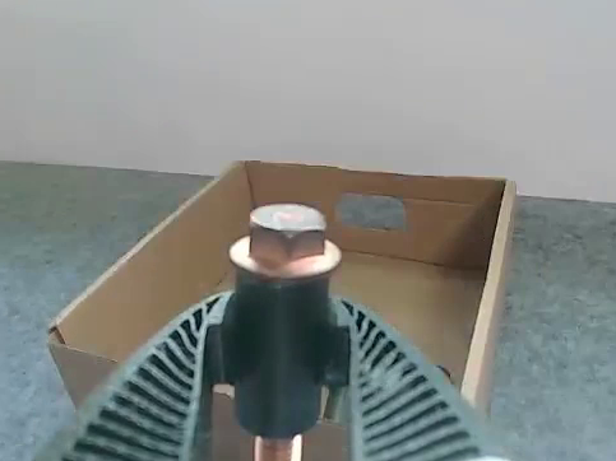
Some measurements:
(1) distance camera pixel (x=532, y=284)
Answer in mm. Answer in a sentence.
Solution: The range from the camera to pixel (x=532, y=284) is 367 millimetres.
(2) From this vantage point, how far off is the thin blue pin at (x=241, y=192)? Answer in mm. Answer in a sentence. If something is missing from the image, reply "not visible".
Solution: not visible
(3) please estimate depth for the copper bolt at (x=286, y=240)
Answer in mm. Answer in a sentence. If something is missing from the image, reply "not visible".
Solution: The estimated depth of the copper bolt at (x=286, y=240) from the camera is 107 millimetres.
